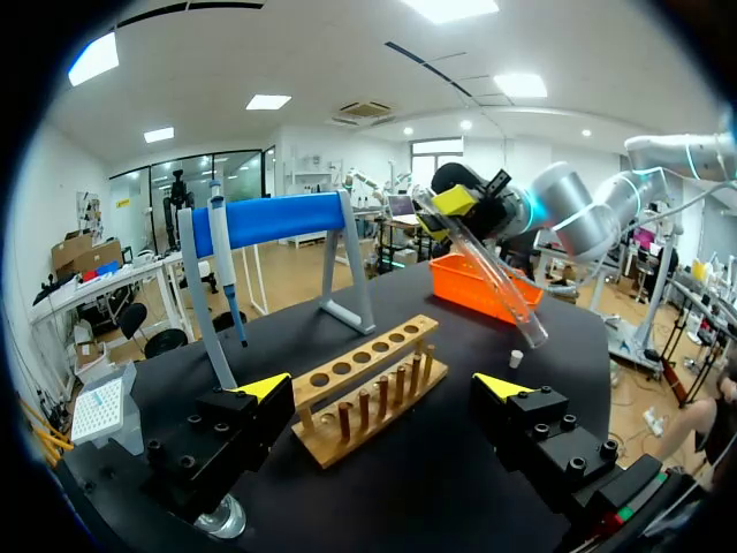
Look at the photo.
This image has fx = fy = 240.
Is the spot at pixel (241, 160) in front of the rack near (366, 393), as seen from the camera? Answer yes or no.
no
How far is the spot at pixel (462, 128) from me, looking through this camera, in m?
4.10 metres
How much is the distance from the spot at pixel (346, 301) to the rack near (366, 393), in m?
0.38 metres
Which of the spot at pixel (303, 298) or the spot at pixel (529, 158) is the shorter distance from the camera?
the spot at pixel (303, 298)
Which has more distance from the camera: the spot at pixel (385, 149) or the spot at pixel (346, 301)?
the spot at pixel (385, 149)
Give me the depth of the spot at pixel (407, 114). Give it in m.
3.70 metres
